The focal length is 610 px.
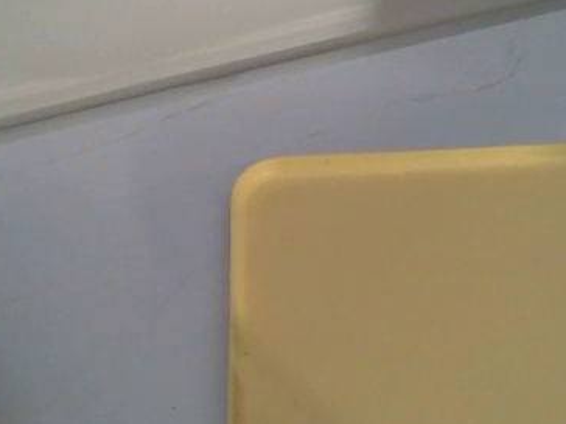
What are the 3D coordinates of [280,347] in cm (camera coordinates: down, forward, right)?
(7.1, 32.6, -0.1)

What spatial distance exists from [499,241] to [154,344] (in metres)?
0.21

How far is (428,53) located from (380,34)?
0.06 m

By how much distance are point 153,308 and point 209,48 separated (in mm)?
229

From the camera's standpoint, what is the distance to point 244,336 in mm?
330

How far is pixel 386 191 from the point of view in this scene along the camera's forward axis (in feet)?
1.29

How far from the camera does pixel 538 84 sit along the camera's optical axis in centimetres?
46.1

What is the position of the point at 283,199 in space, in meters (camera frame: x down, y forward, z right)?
(-0.008, 0.390, 0.000)

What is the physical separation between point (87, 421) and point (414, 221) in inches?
8.53

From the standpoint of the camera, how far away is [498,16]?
529mm

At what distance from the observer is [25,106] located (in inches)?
18.17

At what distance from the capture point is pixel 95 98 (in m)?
0.48

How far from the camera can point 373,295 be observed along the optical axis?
0.34 meters

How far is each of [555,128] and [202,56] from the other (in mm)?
268

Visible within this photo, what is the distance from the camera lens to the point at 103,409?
0.31 m

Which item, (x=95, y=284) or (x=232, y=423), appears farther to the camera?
(x=95, y=284)

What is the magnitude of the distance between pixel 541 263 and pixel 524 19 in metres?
0.26

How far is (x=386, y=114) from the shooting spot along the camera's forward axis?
0.44 metres

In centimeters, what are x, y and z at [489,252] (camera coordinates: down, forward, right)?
(2.3, 36.2, 12.0)

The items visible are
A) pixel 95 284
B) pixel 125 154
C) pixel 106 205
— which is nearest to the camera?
pixel 95 284

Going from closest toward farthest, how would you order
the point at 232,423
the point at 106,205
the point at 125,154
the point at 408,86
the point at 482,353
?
1. the point at 232,423
2. the point at 482,353
3. the point at 106,205
4. the point at 125,154
5. the point at 408,86

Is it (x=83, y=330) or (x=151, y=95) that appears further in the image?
(x=151, y=95)

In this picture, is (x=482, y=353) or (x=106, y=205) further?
(x=106, y=205)
